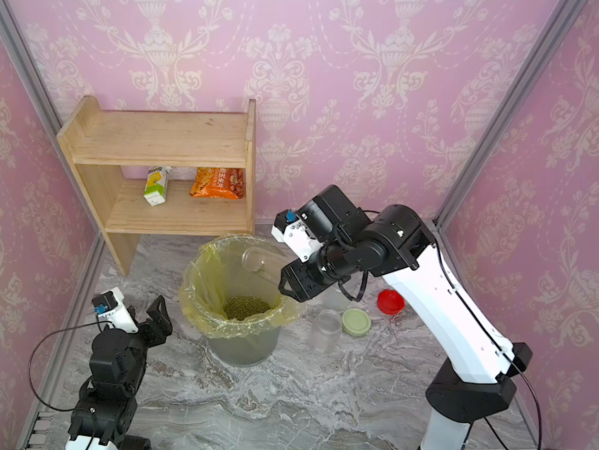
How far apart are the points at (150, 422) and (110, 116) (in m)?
0.737
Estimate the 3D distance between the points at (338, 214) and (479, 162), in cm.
81.3
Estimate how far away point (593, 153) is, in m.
0.721
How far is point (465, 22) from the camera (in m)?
0.787
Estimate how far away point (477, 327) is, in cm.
43.3
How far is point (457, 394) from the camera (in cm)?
46.3
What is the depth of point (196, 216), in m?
0.951
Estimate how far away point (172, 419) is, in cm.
82.8
